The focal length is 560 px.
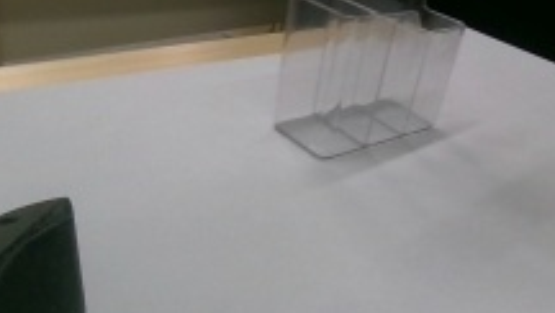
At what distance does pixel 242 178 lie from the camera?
0.351 metres

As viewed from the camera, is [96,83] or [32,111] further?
[96,83]

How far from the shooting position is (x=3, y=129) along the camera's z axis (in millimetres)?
364

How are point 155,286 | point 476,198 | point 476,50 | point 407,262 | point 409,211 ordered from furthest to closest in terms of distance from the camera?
point 476,50, point 476,198, point 409,211, point 407,262, point 155,286

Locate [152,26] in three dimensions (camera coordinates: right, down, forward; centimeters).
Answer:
(-36.4, -37.9, 166.1)

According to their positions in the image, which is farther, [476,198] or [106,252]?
[476,198]

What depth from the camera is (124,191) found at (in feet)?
1.058

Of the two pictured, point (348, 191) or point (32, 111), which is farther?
point (32, 111)

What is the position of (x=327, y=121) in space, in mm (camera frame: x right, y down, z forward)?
(33, -23, 371)

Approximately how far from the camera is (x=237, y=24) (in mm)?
1850

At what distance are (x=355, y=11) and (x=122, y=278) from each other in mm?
231

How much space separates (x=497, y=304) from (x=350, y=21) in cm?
17.9

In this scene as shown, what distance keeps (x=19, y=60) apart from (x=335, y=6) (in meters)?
1.302

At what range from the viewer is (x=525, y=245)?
32.6 cm

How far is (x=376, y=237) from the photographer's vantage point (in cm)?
31.5

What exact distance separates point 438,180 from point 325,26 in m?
0.130

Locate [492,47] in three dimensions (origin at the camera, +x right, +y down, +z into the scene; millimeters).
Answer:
(255, -129, 662)

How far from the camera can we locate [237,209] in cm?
32.1

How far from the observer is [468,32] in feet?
2.326

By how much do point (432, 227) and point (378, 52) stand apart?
0.382 ft

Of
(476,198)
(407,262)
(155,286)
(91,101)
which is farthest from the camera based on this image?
(91,101)

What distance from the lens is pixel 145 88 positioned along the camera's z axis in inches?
17.54

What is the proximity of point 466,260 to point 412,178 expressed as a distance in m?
0.084
